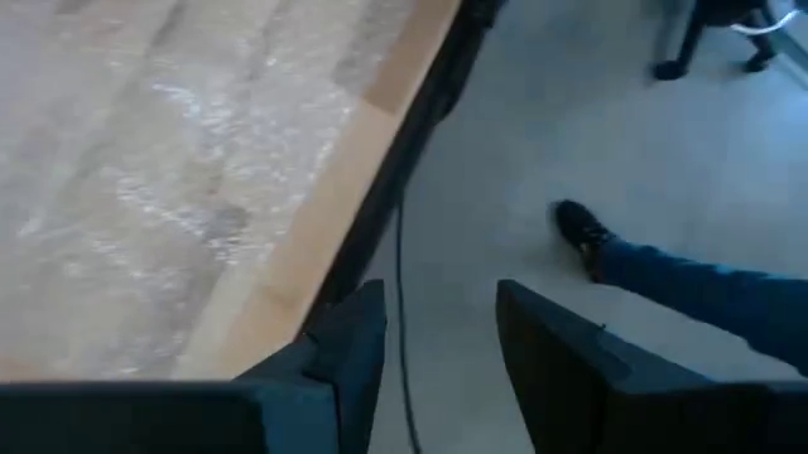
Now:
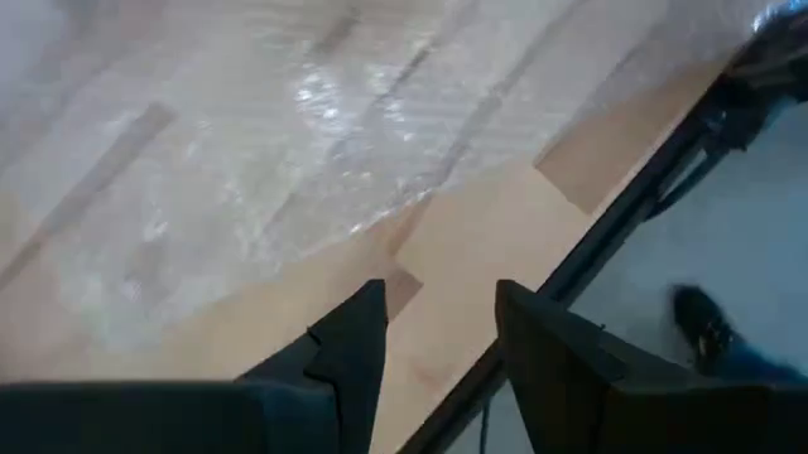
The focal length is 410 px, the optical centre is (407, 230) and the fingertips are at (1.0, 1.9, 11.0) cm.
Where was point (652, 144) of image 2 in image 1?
[430, 49]
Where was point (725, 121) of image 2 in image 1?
[482, 11]
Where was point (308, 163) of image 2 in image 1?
[95, 108]
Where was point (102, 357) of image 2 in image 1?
out of view
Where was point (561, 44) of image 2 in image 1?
out of view
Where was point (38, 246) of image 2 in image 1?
out of view
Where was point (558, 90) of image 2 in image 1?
[333, 7]
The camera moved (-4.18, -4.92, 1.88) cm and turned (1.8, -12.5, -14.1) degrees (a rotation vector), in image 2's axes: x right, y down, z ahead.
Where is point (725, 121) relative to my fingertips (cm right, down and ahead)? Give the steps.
Same point in image 1: (482, 11)
Lens distortion: small
Corrected for the turn = (482, 11) rotated by (-1.8, 12.5, 14.1) degrees = (632, 48)
Disparity in x = 632 - 725 = -93 px
Pixels from centre = 632 - 407 = 225 px
Depth = (focal length * move right - pixels from centre * move ahead) / disparity = (410 * (-4.18) - 225 * 1.88) / (-93) = (-1713.8 - 423) / (-93) = -2136.8 / (-93) = 23.0 cm
Right of the camera: about 18.1 cm
Down from the camera: about -6.2 cm
Offset = (right, down, depth) - fingertips = (18.1, -6.2, 23.0) - (1.0, 1.9, 11.0) = (17.1, -8.1, 12.0) cm
Between the fingers? no
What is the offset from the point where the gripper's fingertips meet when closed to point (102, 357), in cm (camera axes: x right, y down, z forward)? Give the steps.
Same point in image 1: out of view, so can't triangulate
Estimated depth: about 22.2 cm
Right of the camera: about -16.7 cm
Down from the camera: about 7.0 cm
Offset = (right, down, depth) - fingertips = (-16.7, 7.0, 22.2) - (1.0, 1.9, 11.0) = (-17.7, 5.1, 11.2) cm
Between the fingers? no
